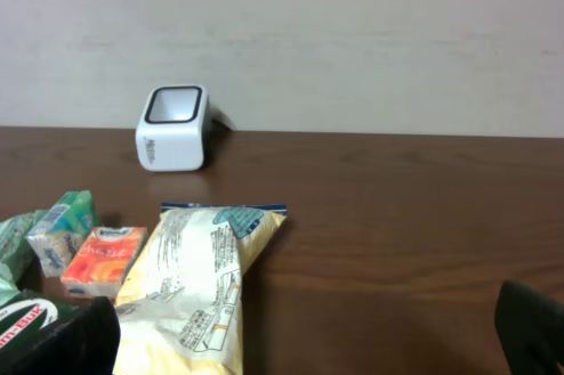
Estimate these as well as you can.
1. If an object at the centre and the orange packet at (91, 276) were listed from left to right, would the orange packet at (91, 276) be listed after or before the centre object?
before
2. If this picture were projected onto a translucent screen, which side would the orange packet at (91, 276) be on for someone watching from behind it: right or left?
right
